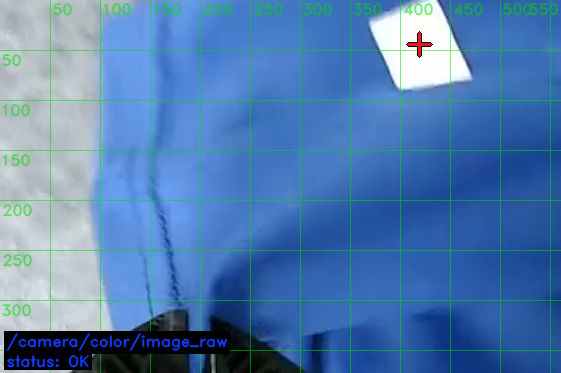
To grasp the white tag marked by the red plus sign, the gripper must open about 1.7 cm.
